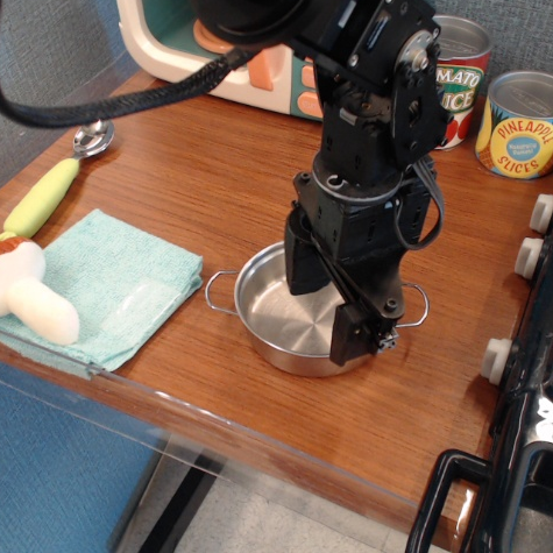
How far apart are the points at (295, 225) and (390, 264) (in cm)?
6.0
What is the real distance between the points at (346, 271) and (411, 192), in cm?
4.7
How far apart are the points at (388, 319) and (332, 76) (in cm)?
10.6
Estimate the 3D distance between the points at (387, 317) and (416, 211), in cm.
5.2
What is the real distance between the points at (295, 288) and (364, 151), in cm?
13.1
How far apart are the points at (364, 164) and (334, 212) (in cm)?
3.5
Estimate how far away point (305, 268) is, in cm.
38.6
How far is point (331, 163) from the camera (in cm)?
30.1
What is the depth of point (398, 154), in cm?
27.9
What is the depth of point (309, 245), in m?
0.373
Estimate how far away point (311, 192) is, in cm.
36.1
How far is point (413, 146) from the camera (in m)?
0.285
